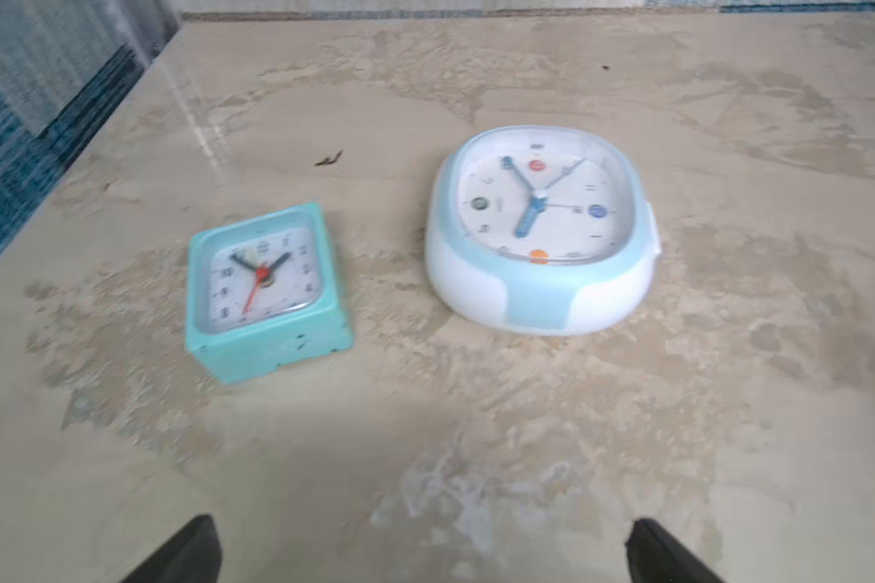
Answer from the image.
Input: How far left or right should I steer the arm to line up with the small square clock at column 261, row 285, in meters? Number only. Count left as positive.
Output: 0.067
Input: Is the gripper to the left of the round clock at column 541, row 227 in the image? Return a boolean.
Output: True
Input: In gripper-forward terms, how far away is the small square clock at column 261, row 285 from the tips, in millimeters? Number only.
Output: 93
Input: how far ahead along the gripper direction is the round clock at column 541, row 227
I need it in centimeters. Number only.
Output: 10.5
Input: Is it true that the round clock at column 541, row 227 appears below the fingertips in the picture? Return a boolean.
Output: False
